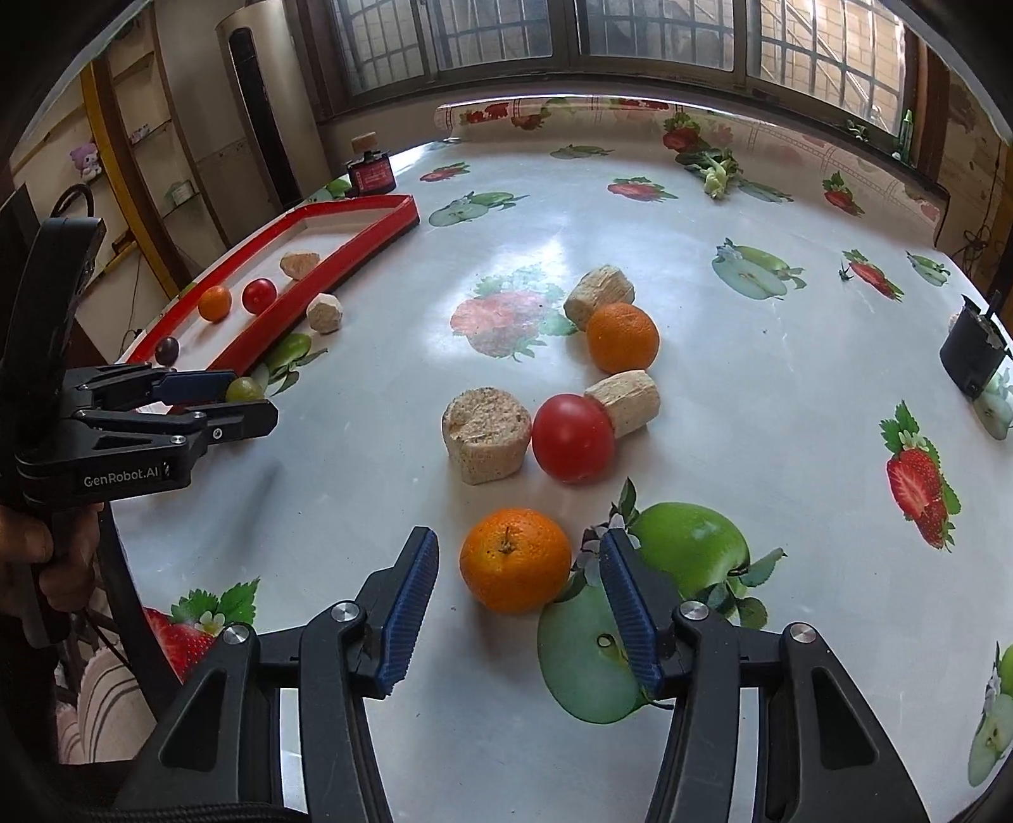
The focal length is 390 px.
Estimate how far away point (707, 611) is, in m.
0.07
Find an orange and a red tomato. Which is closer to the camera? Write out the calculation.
Orange: at (515, 558), depth ≈ 10.9 cm
Red tomato: at (571, 430), depth ≈ 13.5 cm
Comparison: 10.9 < 13.5
Closer: orange
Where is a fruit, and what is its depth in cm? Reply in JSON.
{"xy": [687, 541], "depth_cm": 13.3}
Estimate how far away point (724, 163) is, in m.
0.34
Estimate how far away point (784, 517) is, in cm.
13.1
